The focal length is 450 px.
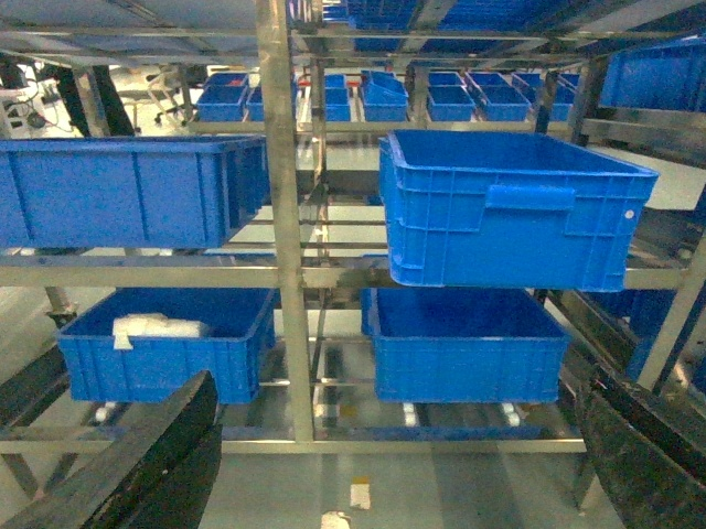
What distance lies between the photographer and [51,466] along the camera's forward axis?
112.9cm

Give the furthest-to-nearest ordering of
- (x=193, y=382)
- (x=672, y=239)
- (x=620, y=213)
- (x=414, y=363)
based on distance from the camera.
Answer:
(x=414, y=363) > (x=672, y=239) > (x=620, y=213) > (x=193, y=382)

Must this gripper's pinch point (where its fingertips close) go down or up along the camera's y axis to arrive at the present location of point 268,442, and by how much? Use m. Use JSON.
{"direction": "down", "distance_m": 0.312}

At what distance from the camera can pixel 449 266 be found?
0.579m

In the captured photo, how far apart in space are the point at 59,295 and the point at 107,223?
1018mm

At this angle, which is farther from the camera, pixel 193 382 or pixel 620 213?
pixel 620 213

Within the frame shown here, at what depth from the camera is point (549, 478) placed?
1.118 metres

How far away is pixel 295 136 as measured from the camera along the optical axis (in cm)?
61.4

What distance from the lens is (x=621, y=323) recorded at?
1.119 metres

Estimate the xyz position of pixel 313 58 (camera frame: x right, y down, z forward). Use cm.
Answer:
(-11.9, -55.5, 114.0)

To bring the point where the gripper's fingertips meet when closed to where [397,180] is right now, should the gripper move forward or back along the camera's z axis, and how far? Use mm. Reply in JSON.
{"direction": "forward", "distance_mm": 455}

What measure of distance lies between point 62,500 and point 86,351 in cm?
103.5

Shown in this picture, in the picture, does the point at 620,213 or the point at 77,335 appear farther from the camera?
the point at 77,335

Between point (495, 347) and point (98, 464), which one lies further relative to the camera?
point (495, 347)

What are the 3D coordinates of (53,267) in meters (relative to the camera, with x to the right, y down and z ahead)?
(-0.477, -0.014, 0.698)

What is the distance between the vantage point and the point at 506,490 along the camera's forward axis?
109.2 cm

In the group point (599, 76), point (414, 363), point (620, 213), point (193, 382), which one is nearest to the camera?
point (193, 382)

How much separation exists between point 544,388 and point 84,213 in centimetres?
95.8

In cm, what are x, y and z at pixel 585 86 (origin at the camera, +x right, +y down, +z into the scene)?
(58.7, -49.8, 116.8)

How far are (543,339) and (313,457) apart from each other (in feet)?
2.152

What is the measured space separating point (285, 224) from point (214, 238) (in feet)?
0.489

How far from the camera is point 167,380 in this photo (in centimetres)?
96.5

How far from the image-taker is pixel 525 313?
115.5 centimetres

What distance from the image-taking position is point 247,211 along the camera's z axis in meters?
0.896

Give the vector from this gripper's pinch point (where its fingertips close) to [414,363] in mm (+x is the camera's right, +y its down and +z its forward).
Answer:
(106, 165, 867)

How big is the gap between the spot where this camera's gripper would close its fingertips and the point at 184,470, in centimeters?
4.7

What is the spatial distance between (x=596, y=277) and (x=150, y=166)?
663 mm
